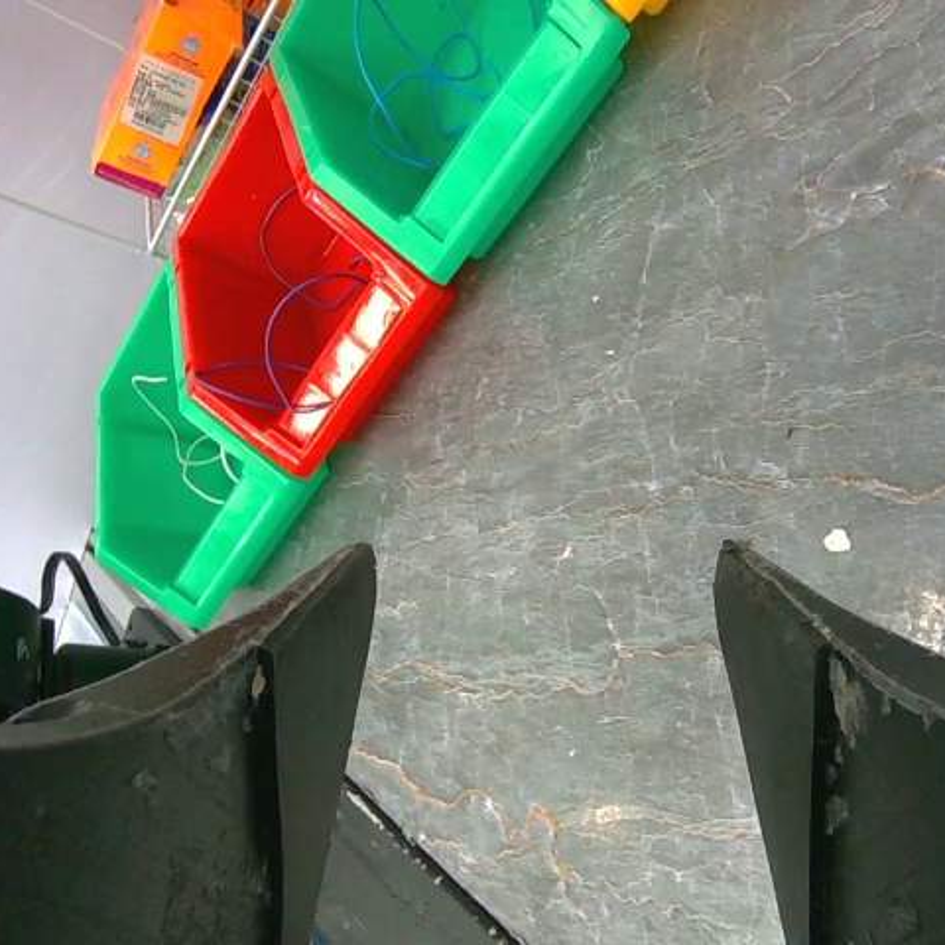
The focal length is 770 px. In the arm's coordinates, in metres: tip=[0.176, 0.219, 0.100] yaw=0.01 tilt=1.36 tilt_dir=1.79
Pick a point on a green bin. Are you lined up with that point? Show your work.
Green bin: pixel (178, 546)
Going straight down, the gripper lands at: (778, 626)
Gap right in the image ≈ -0.339 m
Gap up in the image ≈ 0.091 m
Image right, in the arm's axes = (cos(yaw), sin(yaw)) = (cos(0.01), sin(0.01)) = (1.000, 0.010)
Image up, in the arm's axes = (-sin(yaw), cos(yaw)) = (-0.010, 1.000)
Move = gap right × image right + gap up × image up = -0.339 × (1.000, 0.010) + 0.091 × (-0.010, 1.000) = (-0.340, 0.088) m
Target = tip + move = (0.176, 0.219) + (-0.340, 0.088) = (-0.164, 0.307) m
Distance to move = √((-0.340)² + 0.088²) = 0.351 m
Lined up (within 0.02 m)? 0.351 ≥ 0.02, so no
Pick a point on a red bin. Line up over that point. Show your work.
Red bin: pixel (306, 315)
Going straight down, the gripper lands at: (778, 626)
Gap right in the image ≈ -0.270 m
Gap up in the image ≈ 0.224 m
Image right, in the arm's axes = (cos(yaw), sin(yaw)) = (cos(0.01), sin(0.01)) = (1.000, 0.010)
Image up, in the arm's axes = (-sin(yaw), cos(yaw)) = (-0.010, 1.000)
Move = gap right × image right + gap up × image up = -0.270 × (1.000, 0.010) + 0.224 × (-0.010, 1.000) = (-0.272, 0.221) m
Target = tip + move = (0.176, 0.219) + (-0.272, 0.221) = (-0.096, 0.440) m
Distance to move = √((-0.272)² + 0.221²) = 0.350 m
Lined up already (within 0.02 m)? 0.350 ≥ 0.02, so no
